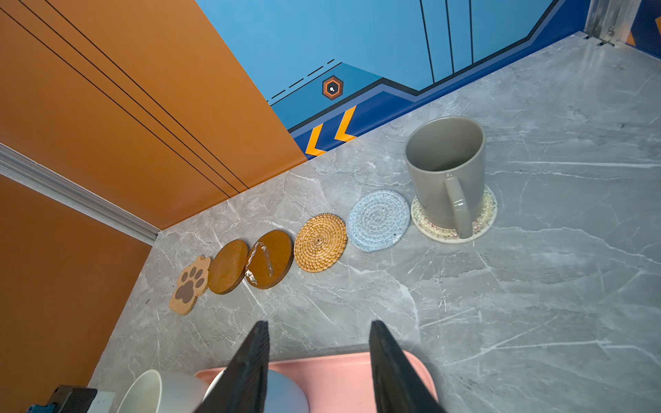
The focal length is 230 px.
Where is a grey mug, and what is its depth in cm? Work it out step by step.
Location: (444, 149)
Endpoints: (444, 227), (445, 118)
Size in the image = sqrt((445 - 444)**2 + (227 - 118)**2) = 109 px
Actual size ~ 12.9 cm
Depth = focal length * actual size / size in the image = 230 * 12.9 / 109 = 27.2 cm
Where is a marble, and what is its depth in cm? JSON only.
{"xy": [526, 311], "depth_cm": 23.7}
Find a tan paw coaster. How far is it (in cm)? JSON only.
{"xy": [193, 277], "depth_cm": 53.3}
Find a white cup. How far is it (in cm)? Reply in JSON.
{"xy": [161, 392], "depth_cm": 27.5}
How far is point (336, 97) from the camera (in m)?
0.494
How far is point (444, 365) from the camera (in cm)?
24.5
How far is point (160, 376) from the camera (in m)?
0.290
